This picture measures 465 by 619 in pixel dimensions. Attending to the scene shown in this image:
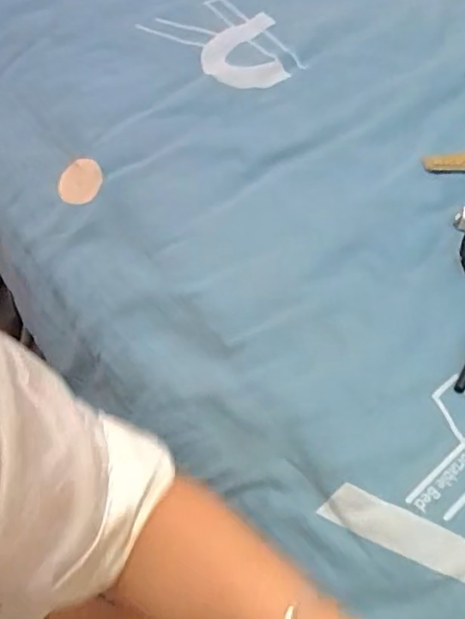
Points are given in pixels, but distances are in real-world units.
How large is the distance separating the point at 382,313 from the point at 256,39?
13.95 inches

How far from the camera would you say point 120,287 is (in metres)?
0.489

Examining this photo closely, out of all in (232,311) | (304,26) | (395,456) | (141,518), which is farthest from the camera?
(304,26)

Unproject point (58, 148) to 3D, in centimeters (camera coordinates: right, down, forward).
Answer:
(-16.9, -15.6, 55.4)

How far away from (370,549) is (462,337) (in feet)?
0.558

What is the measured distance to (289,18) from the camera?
0.649 m

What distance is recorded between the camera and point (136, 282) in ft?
1.600

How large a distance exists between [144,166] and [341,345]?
24.3 cm

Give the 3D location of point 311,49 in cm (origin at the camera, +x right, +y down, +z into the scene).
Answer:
(8.5, -28.2, 62.1)

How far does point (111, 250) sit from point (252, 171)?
0.147 metres

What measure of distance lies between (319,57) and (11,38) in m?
0.342

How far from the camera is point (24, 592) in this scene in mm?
302

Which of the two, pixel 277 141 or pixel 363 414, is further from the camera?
pixel 277 141

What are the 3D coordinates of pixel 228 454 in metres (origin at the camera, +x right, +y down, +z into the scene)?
(-0.003, 0.102, 0.424)

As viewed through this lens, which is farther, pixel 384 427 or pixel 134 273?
pixel 134 273

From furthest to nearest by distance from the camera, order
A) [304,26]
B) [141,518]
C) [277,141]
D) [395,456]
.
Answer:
[304,26] → [277,141] → [395,456] → [141,518]

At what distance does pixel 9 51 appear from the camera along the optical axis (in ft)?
2.029

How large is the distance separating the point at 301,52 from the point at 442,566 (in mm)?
502

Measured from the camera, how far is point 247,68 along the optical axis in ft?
1.962

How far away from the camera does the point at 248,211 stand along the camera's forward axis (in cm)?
50.3

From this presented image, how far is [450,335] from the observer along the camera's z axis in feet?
1.477

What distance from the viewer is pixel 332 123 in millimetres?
560

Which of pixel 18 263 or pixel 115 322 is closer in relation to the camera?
pixel 115 322
